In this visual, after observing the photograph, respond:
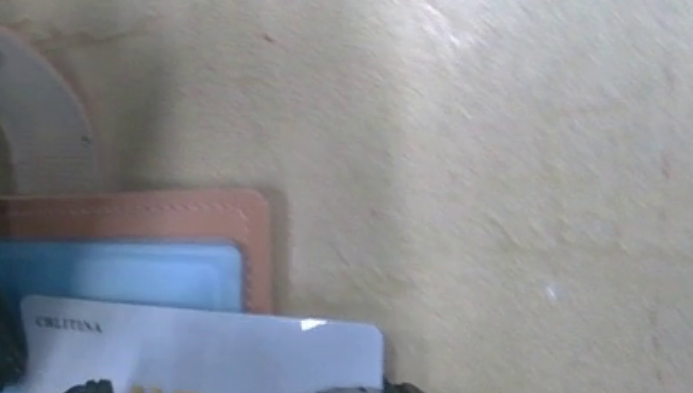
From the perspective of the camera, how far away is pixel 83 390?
127 mm

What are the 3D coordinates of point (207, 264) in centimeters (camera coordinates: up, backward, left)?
(-1.4, -15.3, 2.9)

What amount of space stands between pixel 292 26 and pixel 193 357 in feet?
0.238

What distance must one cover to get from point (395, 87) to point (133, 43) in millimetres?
60

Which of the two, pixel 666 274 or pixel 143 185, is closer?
pixel 666 274

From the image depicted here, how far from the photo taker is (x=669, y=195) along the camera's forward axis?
14.7 cm

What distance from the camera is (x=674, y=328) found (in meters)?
0.146

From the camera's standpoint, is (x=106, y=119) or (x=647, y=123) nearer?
(x=647, y=123)

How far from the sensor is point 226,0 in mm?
163

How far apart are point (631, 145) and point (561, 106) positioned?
0.015 m

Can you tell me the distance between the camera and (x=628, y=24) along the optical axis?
14.8 centimetres

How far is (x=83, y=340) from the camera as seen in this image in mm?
157

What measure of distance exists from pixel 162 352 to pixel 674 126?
4.28 inches

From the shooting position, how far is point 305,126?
0.159m

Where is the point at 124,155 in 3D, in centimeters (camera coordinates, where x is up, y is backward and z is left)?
(0.9, -16.8, 5.1)

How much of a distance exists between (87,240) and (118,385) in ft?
0.109

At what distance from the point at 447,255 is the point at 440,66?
3.8cm

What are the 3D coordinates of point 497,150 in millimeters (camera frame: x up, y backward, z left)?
(9, -152, -29)

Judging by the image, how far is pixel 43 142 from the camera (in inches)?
6.67

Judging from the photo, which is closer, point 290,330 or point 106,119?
point 290,330

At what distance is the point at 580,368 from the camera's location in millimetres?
149
